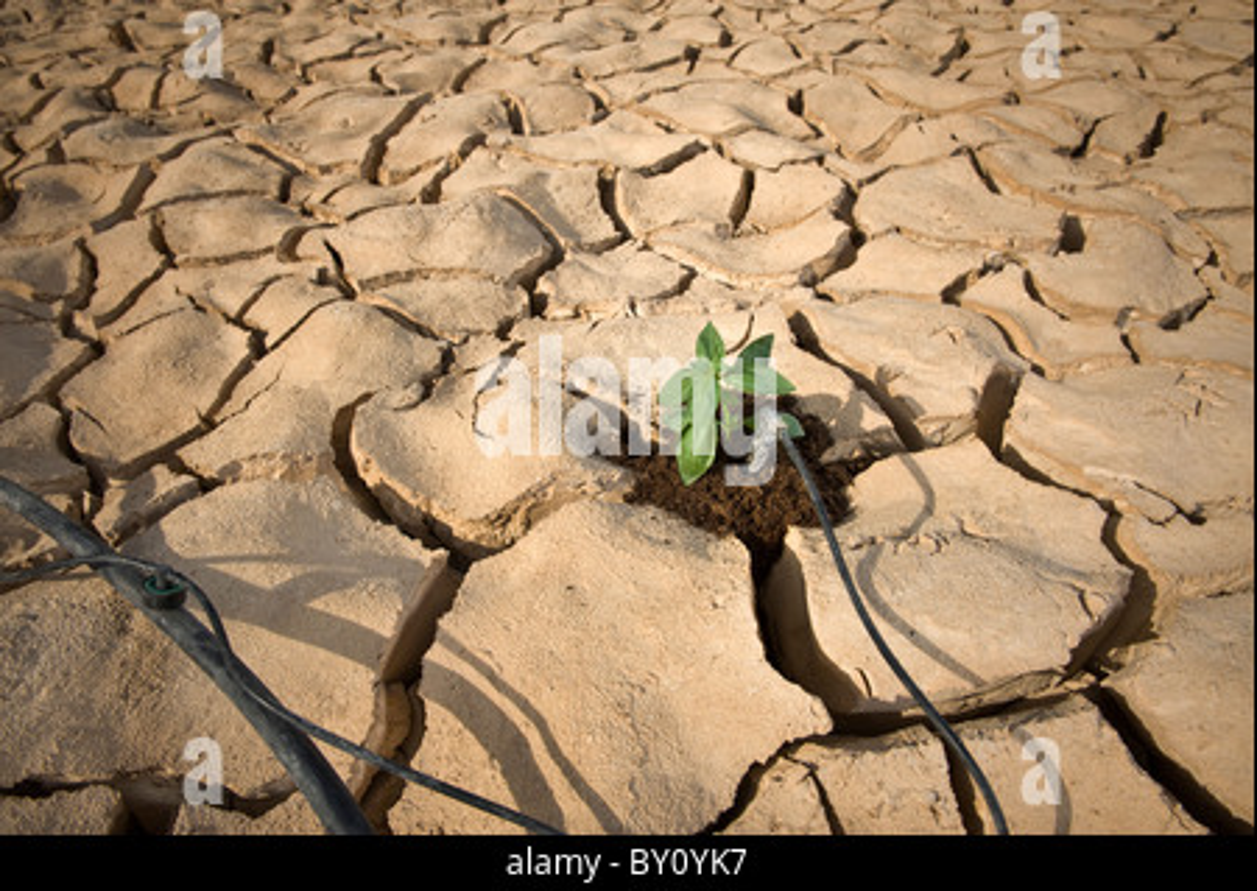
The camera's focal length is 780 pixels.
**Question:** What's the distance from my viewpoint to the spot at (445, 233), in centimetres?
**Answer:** Approx. 82.3 centimetres.

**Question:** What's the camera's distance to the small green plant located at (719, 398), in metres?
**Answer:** Approx. 0.564 metres.

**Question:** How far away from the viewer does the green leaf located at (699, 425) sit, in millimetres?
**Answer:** Approx. 541 millimetres.

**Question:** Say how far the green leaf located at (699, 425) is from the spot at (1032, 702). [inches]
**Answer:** Approx. 10.3 inches.

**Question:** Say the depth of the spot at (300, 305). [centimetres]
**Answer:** Approx. 75.0 centimetres.

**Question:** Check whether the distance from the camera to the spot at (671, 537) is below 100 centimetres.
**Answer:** Yep.

